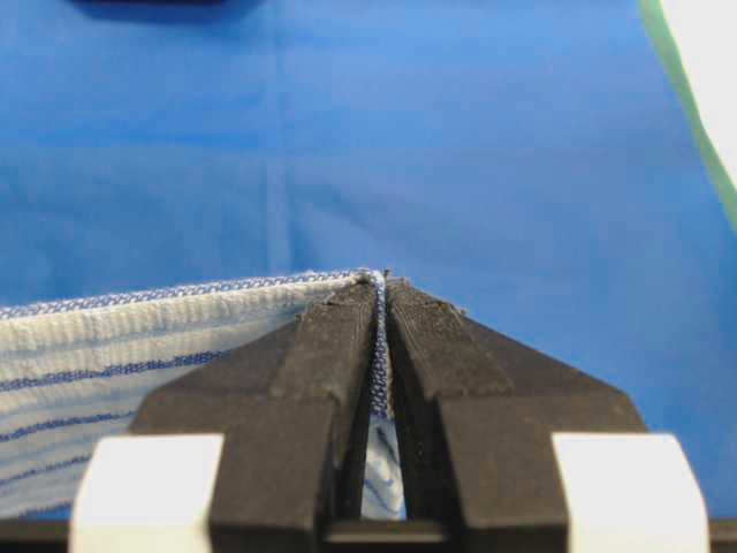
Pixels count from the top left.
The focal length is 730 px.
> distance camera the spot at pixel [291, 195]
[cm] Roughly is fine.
37 cm, roughly.
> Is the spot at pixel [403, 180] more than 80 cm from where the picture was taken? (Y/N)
N.
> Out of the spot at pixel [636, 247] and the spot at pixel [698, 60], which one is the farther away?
The spot at pixel [698, 60] is the farther one.
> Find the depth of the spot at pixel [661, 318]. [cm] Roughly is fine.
Close to 36 cm.
